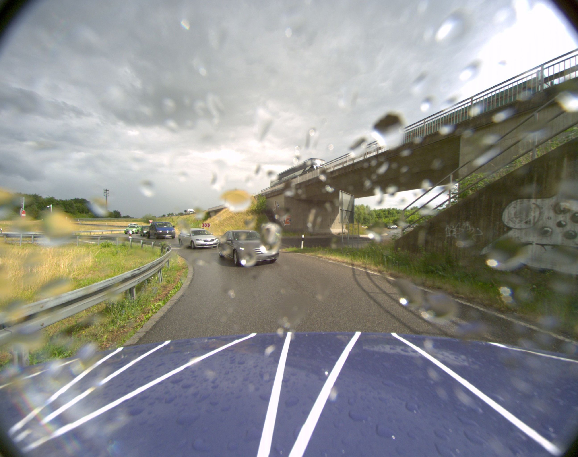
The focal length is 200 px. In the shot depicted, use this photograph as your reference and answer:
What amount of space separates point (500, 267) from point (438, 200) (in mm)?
2775

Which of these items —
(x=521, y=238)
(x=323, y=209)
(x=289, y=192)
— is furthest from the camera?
(x=323, y=209)

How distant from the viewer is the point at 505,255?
16.9 ft

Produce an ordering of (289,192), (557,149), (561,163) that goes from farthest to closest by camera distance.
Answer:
1. (289,192)
2. (557,149)
3. (561,163)

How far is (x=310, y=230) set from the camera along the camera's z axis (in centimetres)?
3040

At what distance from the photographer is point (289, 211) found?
29.0 meters

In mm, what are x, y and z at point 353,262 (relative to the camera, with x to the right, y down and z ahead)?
(2816, 1396, 8982)

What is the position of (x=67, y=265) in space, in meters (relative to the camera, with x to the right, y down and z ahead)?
(-10.16, 1.57, 9.25)

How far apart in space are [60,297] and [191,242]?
907 centimetres

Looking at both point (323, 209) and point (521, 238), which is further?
point (323, 209)

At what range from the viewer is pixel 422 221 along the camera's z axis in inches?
306

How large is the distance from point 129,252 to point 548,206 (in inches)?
675

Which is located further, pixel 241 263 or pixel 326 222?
pixel 326 222

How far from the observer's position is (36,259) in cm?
1149

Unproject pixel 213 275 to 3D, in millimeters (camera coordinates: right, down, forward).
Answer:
(-2823, 1620, 7432)

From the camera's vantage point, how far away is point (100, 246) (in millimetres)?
16284

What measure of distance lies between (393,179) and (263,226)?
17455mm

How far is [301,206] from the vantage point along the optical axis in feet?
98.5

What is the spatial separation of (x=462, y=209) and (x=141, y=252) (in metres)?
16.7

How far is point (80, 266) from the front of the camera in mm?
8567

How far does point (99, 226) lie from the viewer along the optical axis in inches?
2507

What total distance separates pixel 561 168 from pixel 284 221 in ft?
84.1
